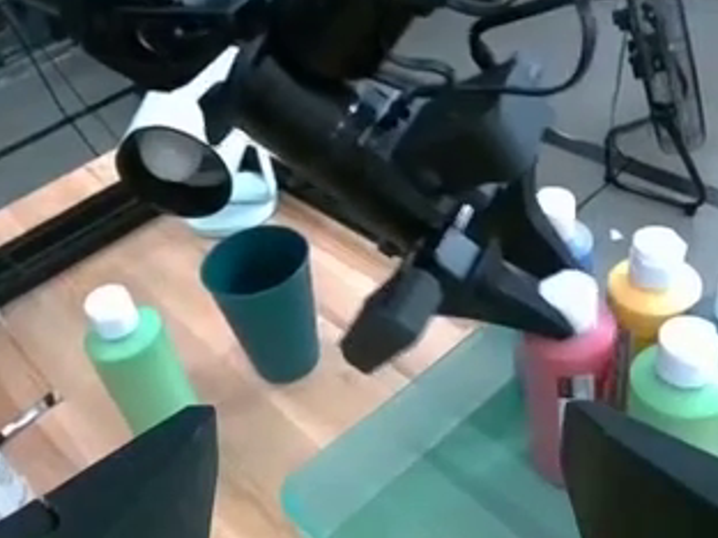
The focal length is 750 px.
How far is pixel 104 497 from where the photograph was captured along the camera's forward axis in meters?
0.071

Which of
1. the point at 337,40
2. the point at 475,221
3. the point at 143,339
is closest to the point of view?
the point at 337,40

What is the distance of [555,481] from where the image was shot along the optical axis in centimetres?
48.1

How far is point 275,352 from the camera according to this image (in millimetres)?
566

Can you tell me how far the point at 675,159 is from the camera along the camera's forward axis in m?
2.159

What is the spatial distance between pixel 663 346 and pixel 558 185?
75.41 inches

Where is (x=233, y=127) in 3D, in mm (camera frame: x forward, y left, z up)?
(361, 61, 68)

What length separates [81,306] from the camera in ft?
2.335

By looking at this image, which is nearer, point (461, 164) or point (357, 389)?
point (461, 164)

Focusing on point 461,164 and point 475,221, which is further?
point 475,221

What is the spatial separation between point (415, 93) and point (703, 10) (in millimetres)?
2975

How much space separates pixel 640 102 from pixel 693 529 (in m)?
2.597

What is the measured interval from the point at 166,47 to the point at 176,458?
28.9 centimetres

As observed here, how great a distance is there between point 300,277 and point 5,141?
2.873 meters

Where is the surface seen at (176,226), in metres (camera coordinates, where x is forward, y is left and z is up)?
(0.792, 0.196, 0.045)

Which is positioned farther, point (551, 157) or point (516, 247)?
point (551, 157)

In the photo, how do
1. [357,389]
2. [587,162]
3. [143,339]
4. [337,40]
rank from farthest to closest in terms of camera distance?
[587,162], [357,389], [143,339], [337,40]

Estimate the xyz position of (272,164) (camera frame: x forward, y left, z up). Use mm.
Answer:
(792, 92, 110)

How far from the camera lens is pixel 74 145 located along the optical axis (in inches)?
113.29

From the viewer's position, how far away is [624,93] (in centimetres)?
251.8

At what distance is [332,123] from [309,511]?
24.7 centimetres

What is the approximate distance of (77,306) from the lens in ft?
2.339

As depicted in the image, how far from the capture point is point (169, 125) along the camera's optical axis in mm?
646
